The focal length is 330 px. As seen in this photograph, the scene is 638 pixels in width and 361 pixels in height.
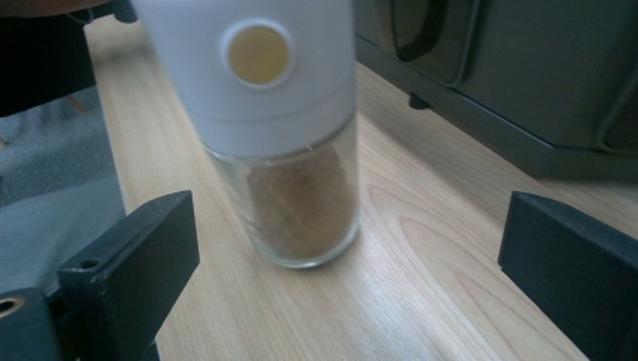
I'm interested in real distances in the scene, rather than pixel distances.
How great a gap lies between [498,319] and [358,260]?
6.6 centimetres

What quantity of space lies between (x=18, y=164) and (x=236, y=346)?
1.555 metres

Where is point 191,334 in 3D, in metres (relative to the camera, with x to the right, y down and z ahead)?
(-0.059, 0.072, 0.151)

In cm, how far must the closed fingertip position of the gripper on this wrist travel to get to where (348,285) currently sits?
6.6

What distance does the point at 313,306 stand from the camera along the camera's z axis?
0.507ft

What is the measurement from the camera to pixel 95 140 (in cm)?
128.4

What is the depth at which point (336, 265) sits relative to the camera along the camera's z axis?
0.550ft

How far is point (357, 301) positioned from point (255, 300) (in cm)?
5.0

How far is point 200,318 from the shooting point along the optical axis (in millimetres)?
156

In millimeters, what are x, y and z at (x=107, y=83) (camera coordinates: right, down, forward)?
(-221, -102, 341)

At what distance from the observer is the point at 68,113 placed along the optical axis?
1442 millimetres

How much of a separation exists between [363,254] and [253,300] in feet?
0.195

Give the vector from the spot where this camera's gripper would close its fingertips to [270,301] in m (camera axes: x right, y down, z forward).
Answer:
(-0.032, 0.052, 0.046)

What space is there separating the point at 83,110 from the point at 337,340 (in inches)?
67.80

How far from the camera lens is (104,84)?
1.111ft

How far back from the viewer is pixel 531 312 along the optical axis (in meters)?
0.141

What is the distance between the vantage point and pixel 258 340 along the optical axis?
0.147 m

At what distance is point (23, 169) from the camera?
1214mm

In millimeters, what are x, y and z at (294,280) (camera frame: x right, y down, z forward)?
(-12, 51, 165)

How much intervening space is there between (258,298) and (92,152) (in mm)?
1369
